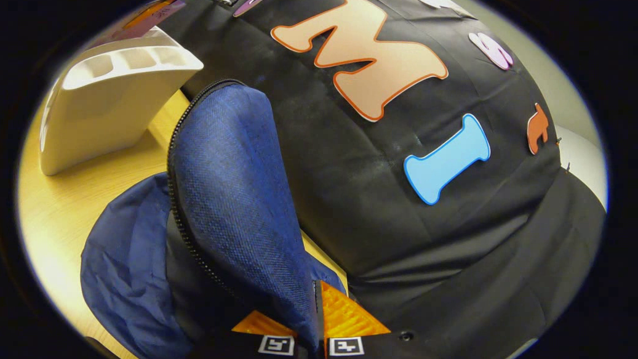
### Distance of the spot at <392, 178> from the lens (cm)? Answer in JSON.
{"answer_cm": 48.5}

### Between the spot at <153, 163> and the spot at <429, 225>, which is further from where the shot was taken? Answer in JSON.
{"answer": "spot at <429, 225>"}

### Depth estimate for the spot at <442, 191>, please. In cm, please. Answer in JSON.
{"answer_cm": 48.9}

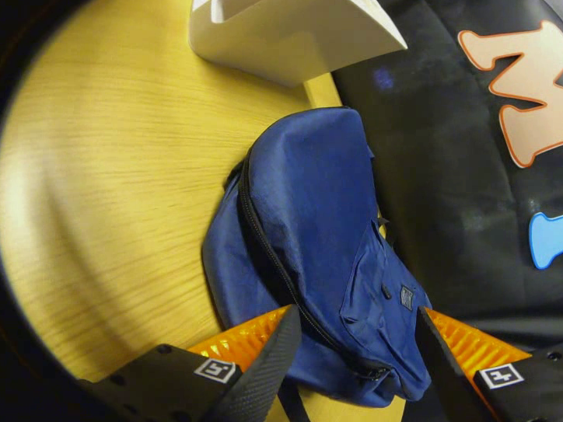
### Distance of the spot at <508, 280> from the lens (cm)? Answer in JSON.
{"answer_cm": 40.6}

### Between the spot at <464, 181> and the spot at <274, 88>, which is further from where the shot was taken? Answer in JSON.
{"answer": "spot at <464, 181>"}

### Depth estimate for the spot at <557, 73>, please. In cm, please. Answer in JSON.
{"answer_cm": 19.4}

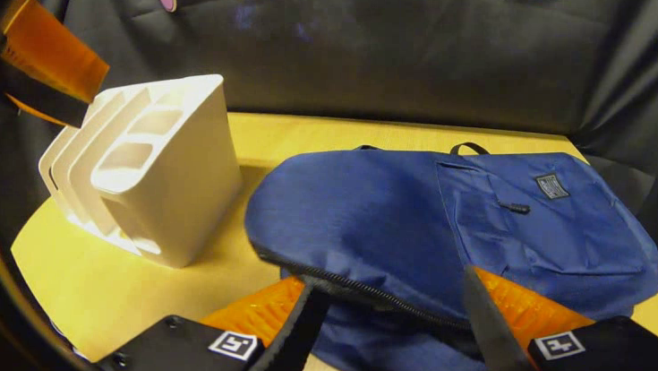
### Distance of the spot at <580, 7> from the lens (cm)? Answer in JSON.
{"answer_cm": 29.6}

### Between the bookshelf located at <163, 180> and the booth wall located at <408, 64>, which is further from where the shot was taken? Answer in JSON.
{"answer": "booth wall"}

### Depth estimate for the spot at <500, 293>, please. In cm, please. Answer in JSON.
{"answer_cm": 10.1}

